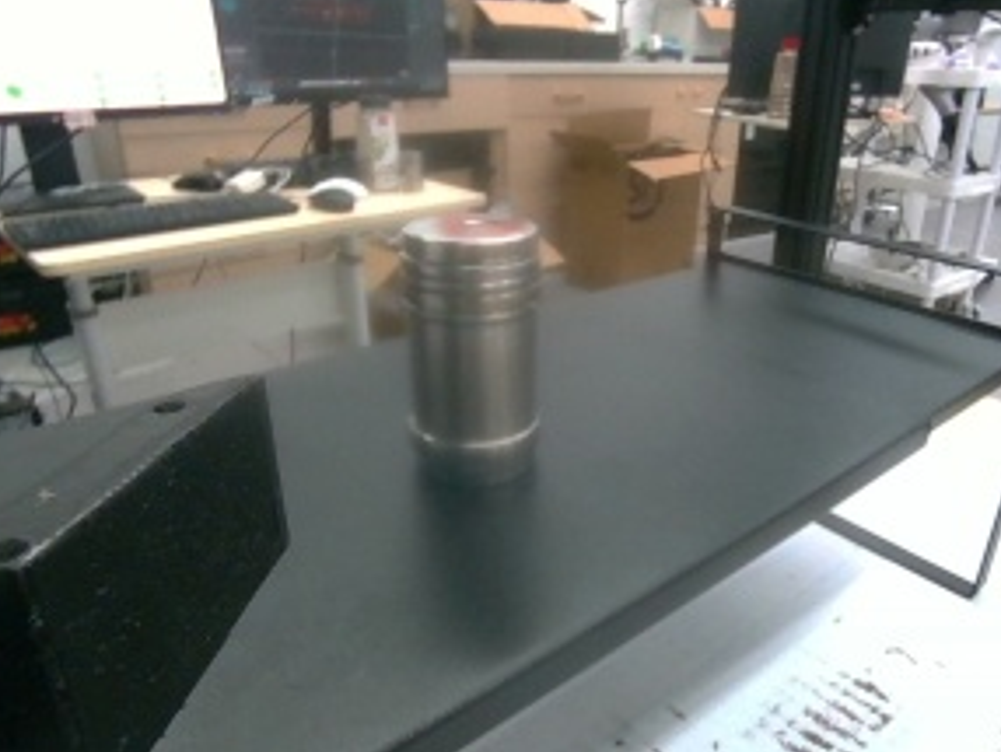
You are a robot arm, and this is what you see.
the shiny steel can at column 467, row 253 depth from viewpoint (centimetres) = 21.1
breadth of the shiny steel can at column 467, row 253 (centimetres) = 3.7
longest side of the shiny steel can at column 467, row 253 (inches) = 3.3
